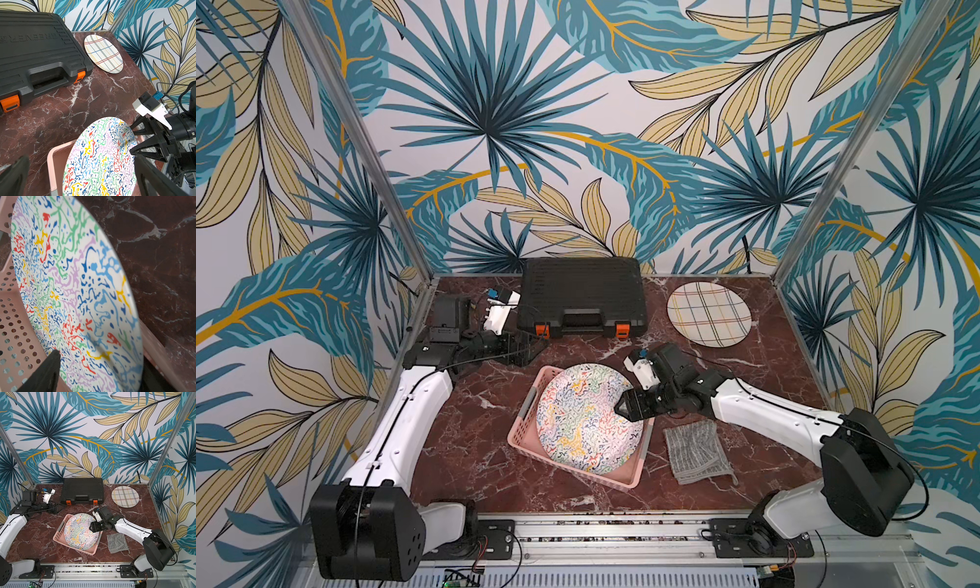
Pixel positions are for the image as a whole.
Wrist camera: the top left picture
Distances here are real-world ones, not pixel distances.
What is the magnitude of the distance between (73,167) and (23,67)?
25.4 centimetres

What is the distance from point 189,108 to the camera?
279 millimetres

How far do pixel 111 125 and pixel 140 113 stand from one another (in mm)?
83

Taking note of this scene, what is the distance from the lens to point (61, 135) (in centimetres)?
31.3

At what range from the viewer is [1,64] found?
22.3 centimetres

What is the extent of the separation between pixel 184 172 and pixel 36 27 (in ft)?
2.56

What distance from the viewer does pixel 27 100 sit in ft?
0.85

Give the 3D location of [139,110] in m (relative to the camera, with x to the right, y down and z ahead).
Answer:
(0.092, 0.027, 0.267)

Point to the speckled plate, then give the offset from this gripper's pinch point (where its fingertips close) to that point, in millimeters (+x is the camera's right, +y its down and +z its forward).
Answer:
(99, 161), offset (17, 101, 190)

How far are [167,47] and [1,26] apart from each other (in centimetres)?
79.2

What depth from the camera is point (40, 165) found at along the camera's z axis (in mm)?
254

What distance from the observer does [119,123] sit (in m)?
0.33

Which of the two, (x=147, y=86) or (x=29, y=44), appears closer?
(x=29, y=44)

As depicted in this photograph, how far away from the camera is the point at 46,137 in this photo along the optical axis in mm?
287

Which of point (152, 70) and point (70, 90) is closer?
point (70, 90)

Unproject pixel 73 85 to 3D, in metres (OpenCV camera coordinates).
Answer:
(-0.096, -0.043, 0.416)

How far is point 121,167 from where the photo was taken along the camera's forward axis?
336mm

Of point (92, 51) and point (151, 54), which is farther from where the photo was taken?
point (151, 54)
